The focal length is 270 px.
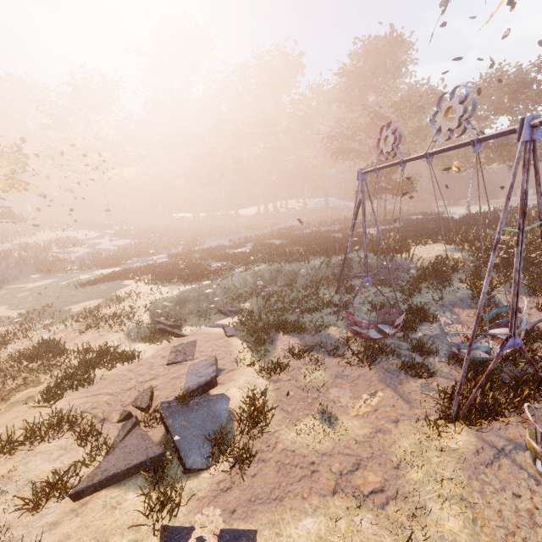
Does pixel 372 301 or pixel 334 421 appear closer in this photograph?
pixel 334 421

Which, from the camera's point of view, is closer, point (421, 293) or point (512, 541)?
point (512, 541)

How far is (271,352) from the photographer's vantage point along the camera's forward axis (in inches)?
398

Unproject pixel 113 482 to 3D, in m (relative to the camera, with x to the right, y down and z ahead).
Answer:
(-3.20, 4.30, 5.51)

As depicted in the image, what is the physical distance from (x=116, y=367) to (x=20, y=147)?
24688 millimetres

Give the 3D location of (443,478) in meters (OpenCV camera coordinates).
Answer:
(3.19, 3.83, 5.01)

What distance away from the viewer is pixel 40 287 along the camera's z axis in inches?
923

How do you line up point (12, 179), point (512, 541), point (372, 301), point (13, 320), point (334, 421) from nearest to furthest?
point (512, 541), point (334, 421), point (372, 301), point (13, 320), point (12, 179)

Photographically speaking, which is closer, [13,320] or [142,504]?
[142,504]

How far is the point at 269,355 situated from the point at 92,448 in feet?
18.3

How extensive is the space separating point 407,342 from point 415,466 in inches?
208

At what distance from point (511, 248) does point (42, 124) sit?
66.8 meters

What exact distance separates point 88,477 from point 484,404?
8674 mm

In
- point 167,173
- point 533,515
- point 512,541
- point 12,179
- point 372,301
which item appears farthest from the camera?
point 167,173

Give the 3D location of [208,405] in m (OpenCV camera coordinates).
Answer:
(-1.74, 3.75, 7.57)

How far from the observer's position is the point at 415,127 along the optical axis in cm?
4416

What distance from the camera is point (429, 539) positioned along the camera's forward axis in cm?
418

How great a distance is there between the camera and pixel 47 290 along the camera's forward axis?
2202cm

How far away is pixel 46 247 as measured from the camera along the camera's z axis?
3672 cm

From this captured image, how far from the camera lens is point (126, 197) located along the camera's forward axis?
76.4 meters

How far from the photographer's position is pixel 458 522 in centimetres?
439

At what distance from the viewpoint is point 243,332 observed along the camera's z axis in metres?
11.5

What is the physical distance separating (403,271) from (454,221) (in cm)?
1796
